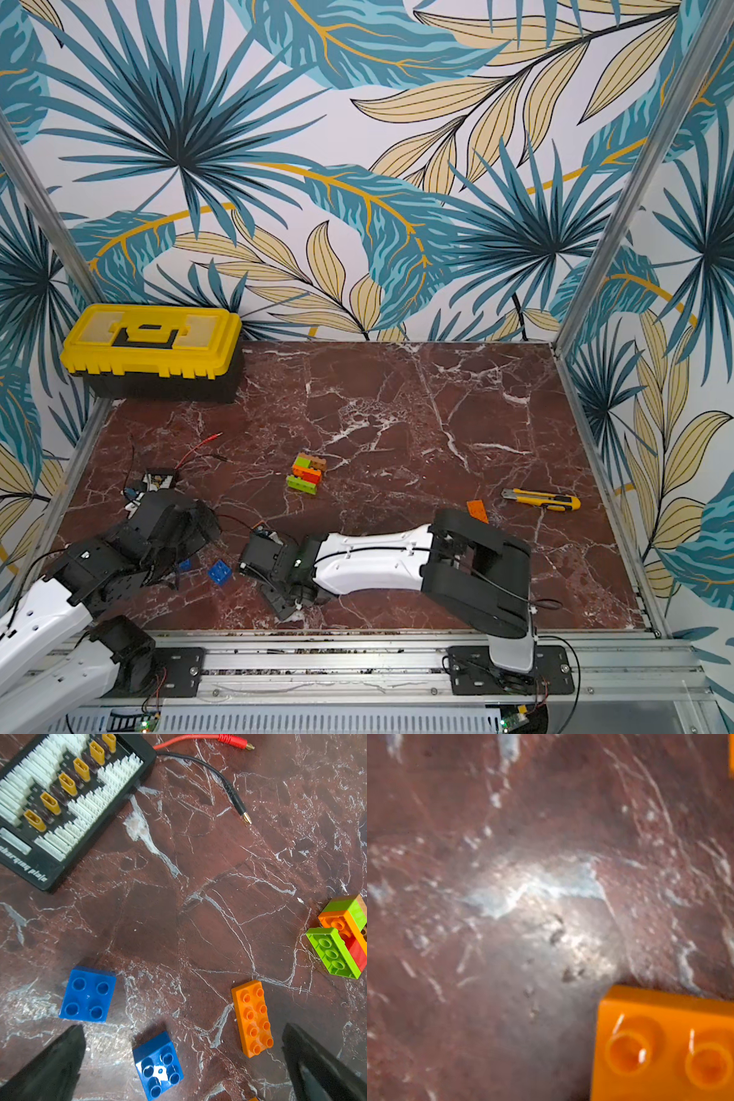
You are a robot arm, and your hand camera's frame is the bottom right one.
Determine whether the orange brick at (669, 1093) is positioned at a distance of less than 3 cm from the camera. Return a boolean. False
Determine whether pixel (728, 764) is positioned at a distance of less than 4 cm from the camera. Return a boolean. False
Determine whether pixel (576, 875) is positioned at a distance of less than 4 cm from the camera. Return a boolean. False
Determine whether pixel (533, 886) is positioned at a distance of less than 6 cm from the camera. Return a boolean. False
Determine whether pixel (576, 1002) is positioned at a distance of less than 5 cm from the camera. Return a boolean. False
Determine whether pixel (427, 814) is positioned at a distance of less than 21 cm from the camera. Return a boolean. True
